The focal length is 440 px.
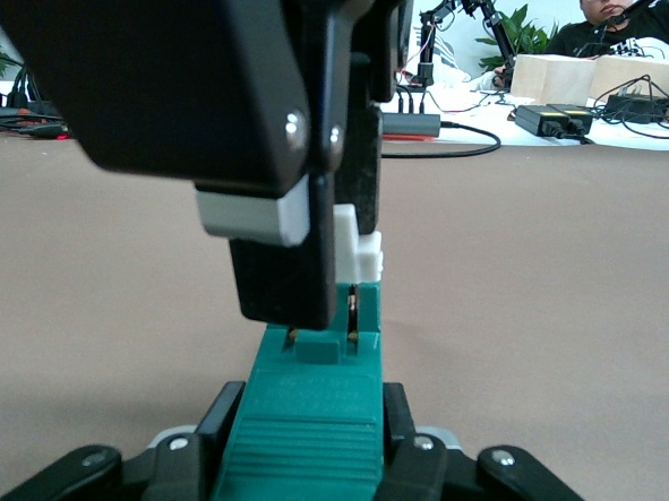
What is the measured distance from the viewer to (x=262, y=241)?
0.092m

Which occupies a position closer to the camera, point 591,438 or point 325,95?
point 325,95

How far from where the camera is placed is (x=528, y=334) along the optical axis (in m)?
0.209

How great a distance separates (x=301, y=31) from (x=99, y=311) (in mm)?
200

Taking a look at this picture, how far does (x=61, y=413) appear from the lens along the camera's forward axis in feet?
0.556

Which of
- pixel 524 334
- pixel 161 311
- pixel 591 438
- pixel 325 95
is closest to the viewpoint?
pixel 325 95

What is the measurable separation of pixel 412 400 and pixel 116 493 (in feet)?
0.353

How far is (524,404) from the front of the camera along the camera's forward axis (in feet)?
0.556

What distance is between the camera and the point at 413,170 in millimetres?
458

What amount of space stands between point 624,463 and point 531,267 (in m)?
0.141

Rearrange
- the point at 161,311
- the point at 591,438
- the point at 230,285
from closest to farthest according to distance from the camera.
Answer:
the point at 591,438 → the point at 161,311 → the point at 230,285

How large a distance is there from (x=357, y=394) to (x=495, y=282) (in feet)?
0.496

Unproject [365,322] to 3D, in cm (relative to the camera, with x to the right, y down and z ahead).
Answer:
(1.1, 2.6, 15.9)

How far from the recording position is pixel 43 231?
0.324 metres

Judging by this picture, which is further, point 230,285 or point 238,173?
point 230,285

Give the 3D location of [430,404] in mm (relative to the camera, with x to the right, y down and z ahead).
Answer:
(38, 61, 171)

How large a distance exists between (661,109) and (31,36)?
35.58 inches

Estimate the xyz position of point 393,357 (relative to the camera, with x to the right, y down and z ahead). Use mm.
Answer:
(27, 48, 195)

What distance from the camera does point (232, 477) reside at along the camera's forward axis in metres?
0.110

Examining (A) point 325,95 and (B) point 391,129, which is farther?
(B) point 391,129

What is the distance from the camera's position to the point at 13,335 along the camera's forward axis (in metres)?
0.214

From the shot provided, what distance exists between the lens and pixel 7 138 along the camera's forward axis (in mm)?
592

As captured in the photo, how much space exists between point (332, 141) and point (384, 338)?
0.134m
